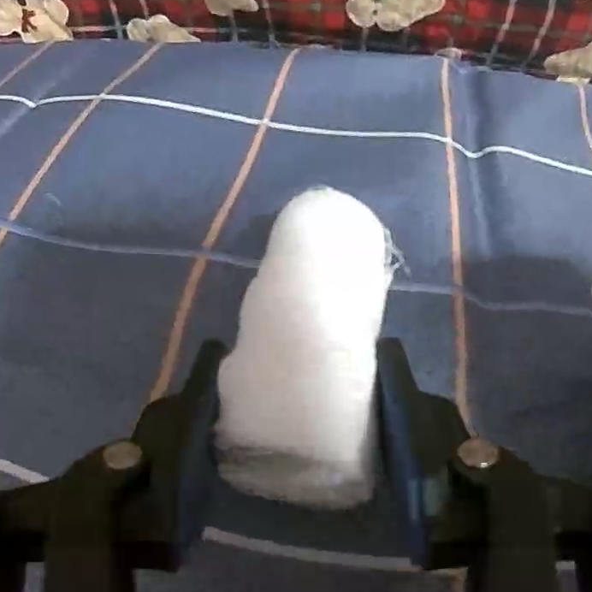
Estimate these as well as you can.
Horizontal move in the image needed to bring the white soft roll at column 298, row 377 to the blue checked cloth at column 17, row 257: left.
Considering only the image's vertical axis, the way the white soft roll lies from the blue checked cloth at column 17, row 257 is down.
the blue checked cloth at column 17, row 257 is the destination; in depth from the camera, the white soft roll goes farther
